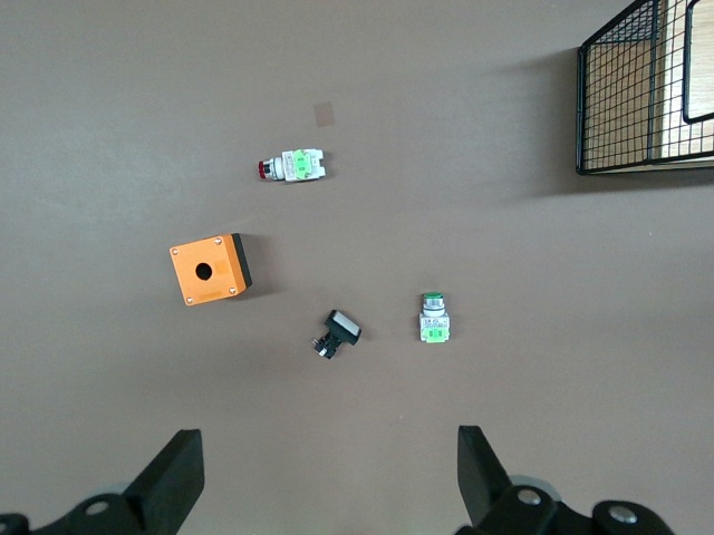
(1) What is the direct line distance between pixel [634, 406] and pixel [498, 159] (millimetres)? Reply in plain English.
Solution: About 396 millimeters apart.
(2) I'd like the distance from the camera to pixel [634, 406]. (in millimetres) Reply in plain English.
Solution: Looks like 603 millimeters.
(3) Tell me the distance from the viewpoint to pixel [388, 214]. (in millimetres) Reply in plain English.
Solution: Approximately 577 millimeters.
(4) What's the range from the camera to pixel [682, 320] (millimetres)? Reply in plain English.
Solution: It's 580 millimeters away.
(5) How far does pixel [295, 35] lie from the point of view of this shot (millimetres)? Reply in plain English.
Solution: The camera is 545 millimeters from pixel [295, 35].
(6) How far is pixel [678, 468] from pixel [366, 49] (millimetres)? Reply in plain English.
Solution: About 724 millimeters apart.
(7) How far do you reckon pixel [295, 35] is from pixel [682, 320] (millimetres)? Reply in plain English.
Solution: I get 636 millimeters.
